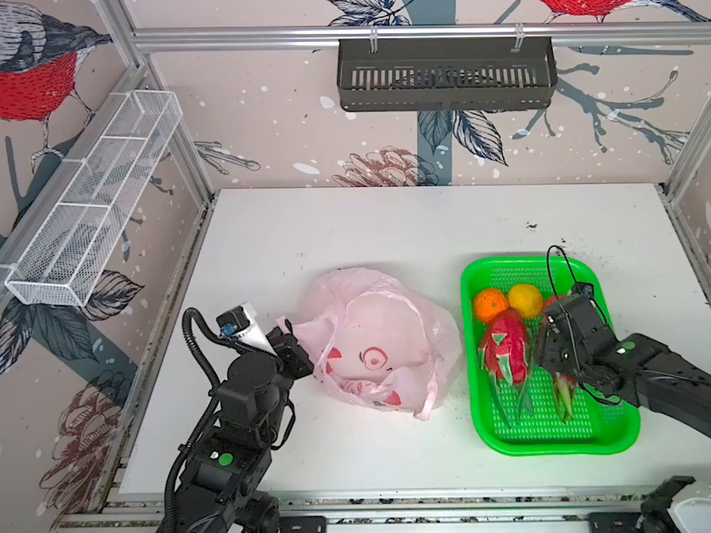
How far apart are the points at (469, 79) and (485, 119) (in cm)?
10.7
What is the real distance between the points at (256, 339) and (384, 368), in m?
0.309
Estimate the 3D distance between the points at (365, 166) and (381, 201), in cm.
9.8
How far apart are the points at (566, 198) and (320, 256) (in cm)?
62.4
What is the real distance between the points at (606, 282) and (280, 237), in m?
0.749
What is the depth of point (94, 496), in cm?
84.1
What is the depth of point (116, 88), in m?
0.932
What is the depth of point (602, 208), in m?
1.229
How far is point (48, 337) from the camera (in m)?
0.764
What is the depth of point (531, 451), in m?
0.746
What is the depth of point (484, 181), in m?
1.280
